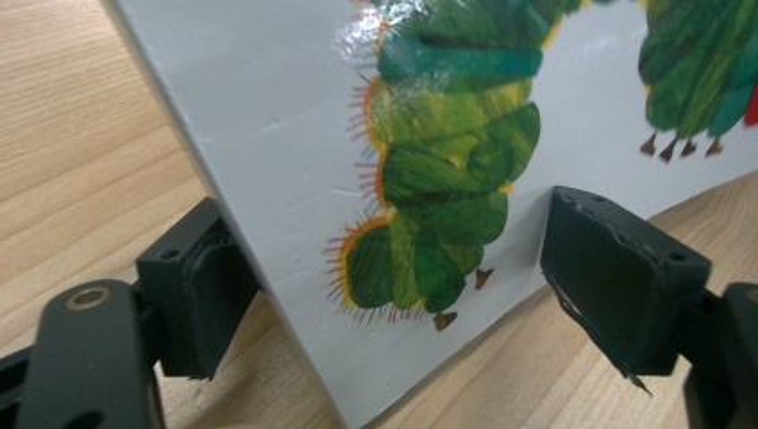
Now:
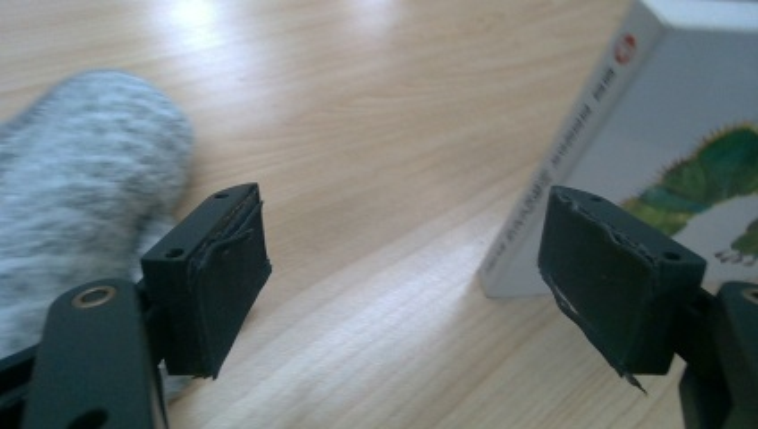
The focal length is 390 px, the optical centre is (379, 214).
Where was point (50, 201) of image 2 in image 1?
out of view
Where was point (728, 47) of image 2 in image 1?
out of view
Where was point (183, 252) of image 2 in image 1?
on the gripper
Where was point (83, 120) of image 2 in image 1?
out of view
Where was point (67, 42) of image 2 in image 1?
out of view
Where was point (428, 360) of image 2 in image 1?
hidden
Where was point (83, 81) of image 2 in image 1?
out of view
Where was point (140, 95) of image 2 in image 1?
out of view
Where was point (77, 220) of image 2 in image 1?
out of view
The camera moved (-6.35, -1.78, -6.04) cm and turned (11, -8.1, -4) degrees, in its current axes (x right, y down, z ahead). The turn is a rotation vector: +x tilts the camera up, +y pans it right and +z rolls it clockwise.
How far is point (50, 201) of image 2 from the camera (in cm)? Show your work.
Same point in image 1: out of view, so can't triangulate
Estimated depth ≈ 11.7 cm
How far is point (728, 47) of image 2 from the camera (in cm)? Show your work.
Same point in image 1: out of view, so can't triangulate
Estimated depth ≈ 9.1 cm
